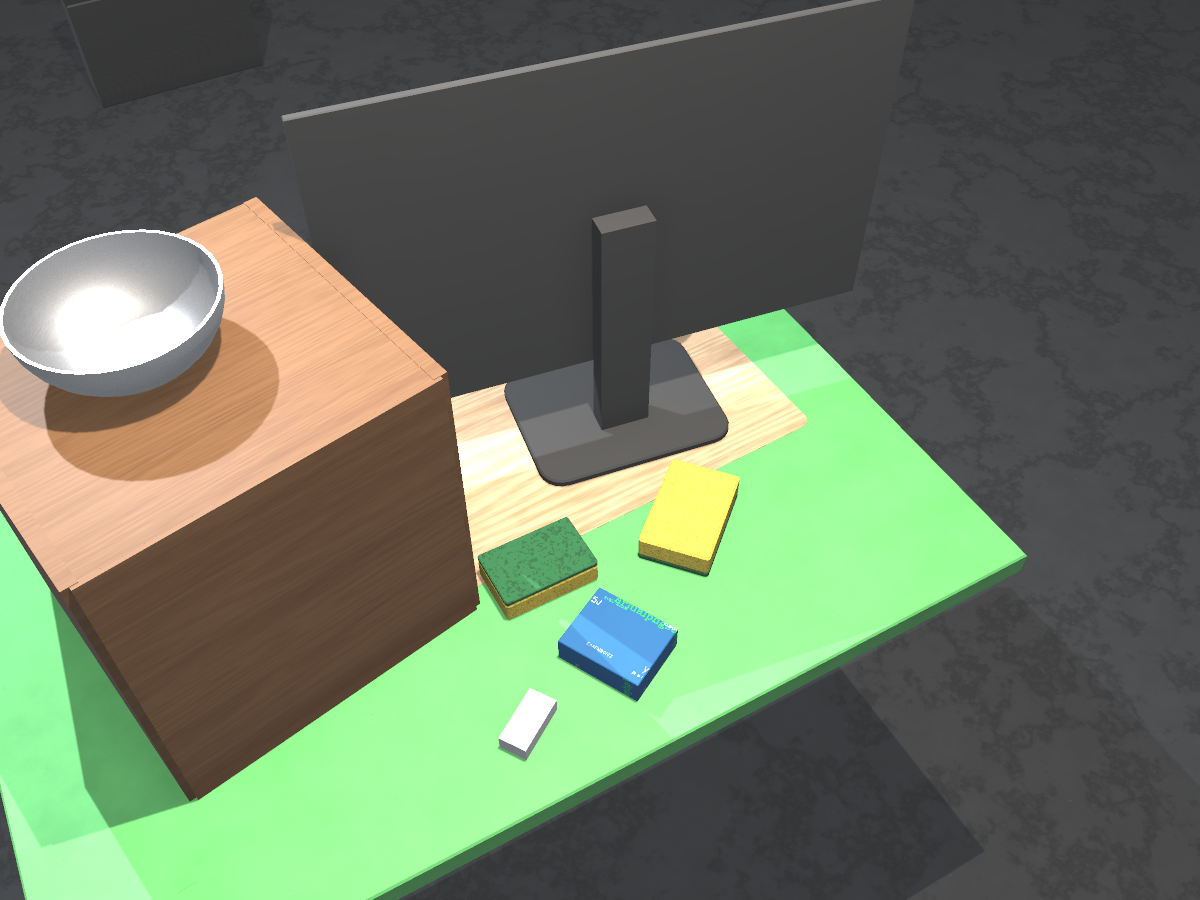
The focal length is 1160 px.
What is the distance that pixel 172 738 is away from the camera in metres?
0.930

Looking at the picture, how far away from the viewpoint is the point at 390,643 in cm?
106.4

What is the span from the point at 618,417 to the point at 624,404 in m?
0.019

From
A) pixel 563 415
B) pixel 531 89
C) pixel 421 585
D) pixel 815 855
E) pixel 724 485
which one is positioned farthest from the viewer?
pixel 815 855

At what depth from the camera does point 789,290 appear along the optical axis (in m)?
1.261

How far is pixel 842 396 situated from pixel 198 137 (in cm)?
249.5

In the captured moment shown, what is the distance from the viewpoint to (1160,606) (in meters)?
2.206

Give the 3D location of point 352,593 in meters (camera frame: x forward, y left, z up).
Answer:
(0.978, 0.208, -0.121)

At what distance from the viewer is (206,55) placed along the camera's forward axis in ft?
11.046

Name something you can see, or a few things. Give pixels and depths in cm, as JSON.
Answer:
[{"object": "box", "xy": [618, 643], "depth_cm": 107.4}, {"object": "sponge", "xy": [538, 567], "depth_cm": 112.9}]

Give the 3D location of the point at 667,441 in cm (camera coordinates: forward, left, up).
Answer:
(126.4, -7.3, 0.9)

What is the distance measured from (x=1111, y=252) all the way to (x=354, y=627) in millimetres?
2486

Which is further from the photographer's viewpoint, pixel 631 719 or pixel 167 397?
pixel 631 719

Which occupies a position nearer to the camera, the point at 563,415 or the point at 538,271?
the point at 538,271

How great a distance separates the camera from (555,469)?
1.238 meters

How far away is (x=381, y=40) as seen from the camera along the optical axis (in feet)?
11.703

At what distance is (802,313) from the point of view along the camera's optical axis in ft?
9.019

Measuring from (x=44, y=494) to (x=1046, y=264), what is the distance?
258.0 cm
